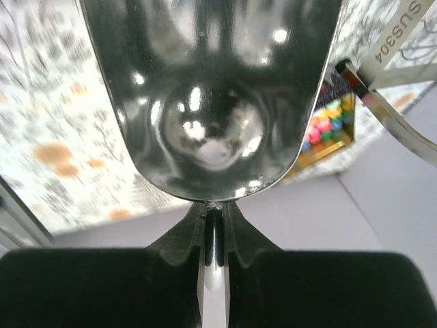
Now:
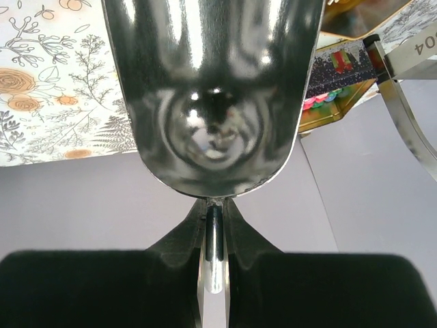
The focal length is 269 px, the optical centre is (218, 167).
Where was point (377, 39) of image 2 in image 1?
[347, 61]
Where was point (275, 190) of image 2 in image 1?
[320, 234]
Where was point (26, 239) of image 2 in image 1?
hidden
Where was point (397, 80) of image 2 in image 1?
[376, 90]
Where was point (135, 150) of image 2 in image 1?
[168, 207]
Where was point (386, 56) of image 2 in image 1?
[358, 72]
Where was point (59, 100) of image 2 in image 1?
[91, 165]
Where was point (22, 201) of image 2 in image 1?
hidden
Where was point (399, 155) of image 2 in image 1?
out of view
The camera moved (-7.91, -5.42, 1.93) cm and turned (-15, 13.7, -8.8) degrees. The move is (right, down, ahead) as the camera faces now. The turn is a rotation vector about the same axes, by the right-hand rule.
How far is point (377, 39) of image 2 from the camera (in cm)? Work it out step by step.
Match in image 1: (347, 61)
Lens distortion: small
With the camera's turn undone = (347, 61) rotated by (15, -13.7, 8.8) degrees = (307, 2)
Parallax in x = 307 - 377 = -70 px
Pixels from centre = 307 - 218 = 89 px
Depth = (focal length * move right - pixels from centre * move ahead) / parallax = (269 * (-7.91) - 89 * 1.93) / (-70) = (-2127.79 - 171.77) / (-70) = -2299.56 / (-70) = 32.9 cm
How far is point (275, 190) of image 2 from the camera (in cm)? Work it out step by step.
Match in image 1: (320, 234)
Lens distortion: small
With the camera's turn undone = (320, 234) rotated by (15, -13.7, 8.8) degrees = (244, 169)
Parallax in x = 244 - 275 = -31 px
Pixels from centre = 244 - 218 = 26 px
Depth = (focal length * move right - pixels from centre * move ahead) / parallax = (269 * (-7.91) - 26 * 1.93) / (-31) = (-2127.79 - 50.18) / (-31) = -2177.97 / (-31) = 70.3 cm
